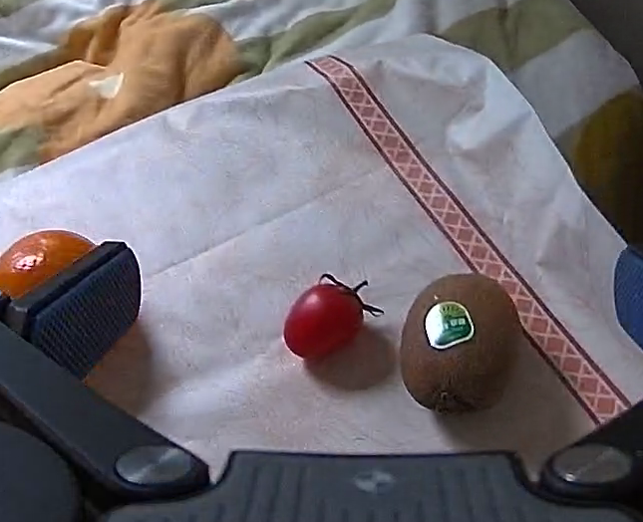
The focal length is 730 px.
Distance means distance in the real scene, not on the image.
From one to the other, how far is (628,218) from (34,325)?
59.3cm

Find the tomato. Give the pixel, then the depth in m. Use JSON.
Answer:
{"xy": [322, 323], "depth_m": 0.320}

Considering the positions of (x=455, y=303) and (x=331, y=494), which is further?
(x=455, y=303)

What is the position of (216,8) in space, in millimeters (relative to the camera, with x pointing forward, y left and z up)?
(772, 117, 272)

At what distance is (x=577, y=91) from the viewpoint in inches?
24.26

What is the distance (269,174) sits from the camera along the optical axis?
0.40 meters

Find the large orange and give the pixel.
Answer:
(38, 258)

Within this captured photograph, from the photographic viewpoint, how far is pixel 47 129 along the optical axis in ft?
2.32

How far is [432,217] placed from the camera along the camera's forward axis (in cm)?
37.0

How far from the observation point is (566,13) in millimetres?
658

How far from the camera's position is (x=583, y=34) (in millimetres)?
640

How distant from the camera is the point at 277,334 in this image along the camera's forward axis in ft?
1.13

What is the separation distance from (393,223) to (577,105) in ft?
1.06

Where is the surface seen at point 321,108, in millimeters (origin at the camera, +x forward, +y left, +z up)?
(420, 0, 88)

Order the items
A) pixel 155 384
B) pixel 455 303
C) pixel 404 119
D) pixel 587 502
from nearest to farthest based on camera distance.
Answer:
pixel 587 502, pixel 455 303, pixel 155 384, pixel 404 119

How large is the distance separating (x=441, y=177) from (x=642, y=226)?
12.69 inches

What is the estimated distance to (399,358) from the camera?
1.074ft

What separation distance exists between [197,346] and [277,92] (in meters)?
0.17
